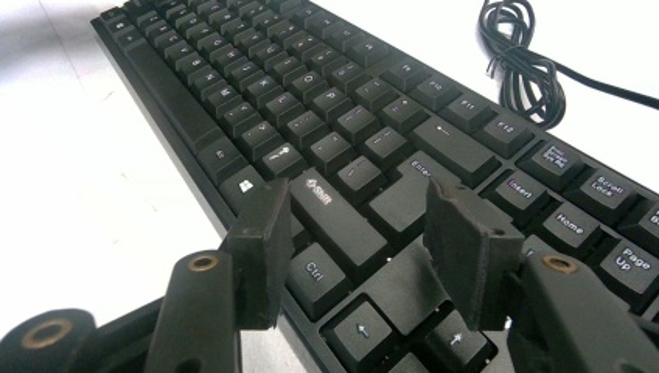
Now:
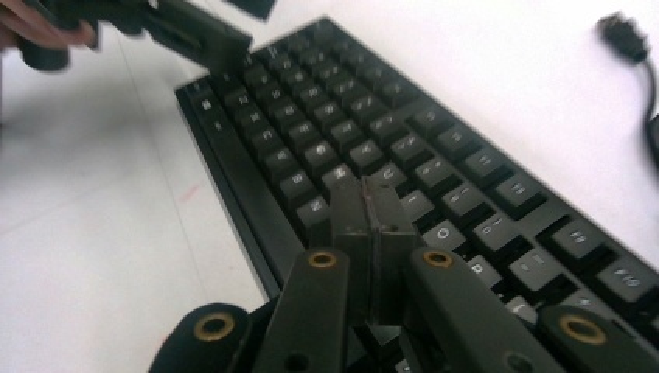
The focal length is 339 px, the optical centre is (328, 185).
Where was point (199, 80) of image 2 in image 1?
[113, 9]
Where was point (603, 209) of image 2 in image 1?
[444, 70]
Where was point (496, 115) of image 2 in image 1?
[371, 20]
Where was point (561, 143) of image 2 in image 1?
[419, 33]
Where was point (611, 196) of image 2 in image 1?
[451, 62]
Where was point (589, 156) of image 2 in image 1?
[439, 39]
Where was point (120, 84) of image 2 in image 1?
[38, 27]
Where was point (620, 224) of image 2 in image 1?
[455, 77]
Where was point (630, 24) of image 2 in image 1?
out of view
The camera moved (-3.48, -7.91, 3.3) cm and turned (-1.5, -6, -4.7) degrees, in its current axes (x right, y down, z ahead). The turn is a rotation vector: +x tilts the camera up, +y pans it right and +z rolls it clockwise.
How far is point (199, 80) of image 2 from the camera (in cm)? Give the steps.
In image 1: (113, 9)
Lens distortion: small
Without the rotation = (113, 9) rotated by (1.5, 6, 4.7) degrees = (172, -7)
Disparity in y = -7 - 80 = -87 px
Pixels from centre = -7 - 185 = -192 px
Depth = (focal length * move down - pixels from centre * move ahead) / disparity = (339 * (-7.91) - (-192) * 3.3) / (-87) = (-2681.49 - (-633.6)) / (-87) = -2047.89 / (-87) = 23.5 cm
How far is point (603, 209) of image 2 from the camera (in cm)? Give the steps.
In image 1: (444, 70)
Lens distortion: small
Without the rotation = (444, 70) rotated by (1.5, 6, 4.7) degrees = (497, 67)
Disparity in y = 67 - 209 = -142 px
Pixels from centre = 67 - 185 = -118 px
Depth = (focal length * move down - pixels from centre * move ahead) / disparity = (339 * (-7.91) - (-118) * 3.3) / (-142) = (-2681.49 - (-389.4)) / (-142) = -2292.09 / (-142) = 16.1 cm
